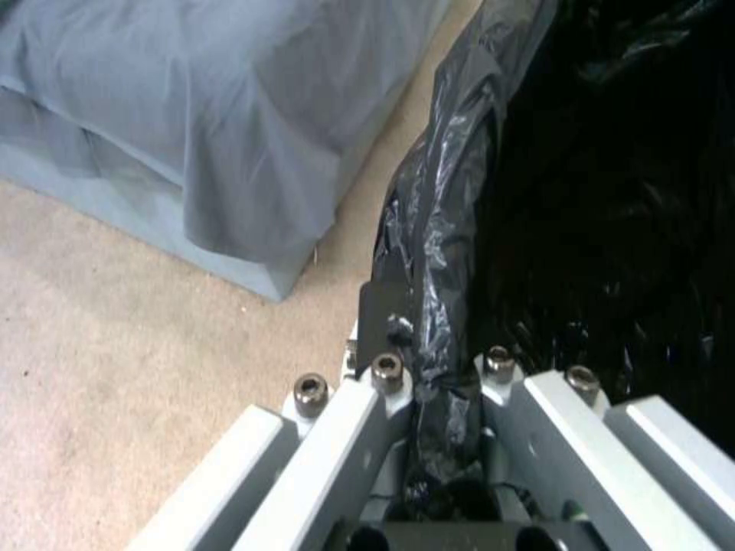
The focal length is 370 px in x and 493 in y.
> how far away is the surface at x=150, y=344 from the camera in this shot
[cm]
Estimated at 58.1 cm.
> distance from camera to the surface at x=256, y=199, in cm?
The depth is 40.5 cm.
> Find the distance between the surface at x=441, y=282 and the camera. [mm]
Depth: 99 mm.
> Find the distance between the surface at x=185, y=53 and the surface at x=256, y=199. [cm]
My estimate is 12.1 cm.
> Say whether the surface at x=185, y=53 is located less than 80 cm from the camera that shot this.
yes
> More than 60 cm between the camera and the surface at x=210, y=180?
no
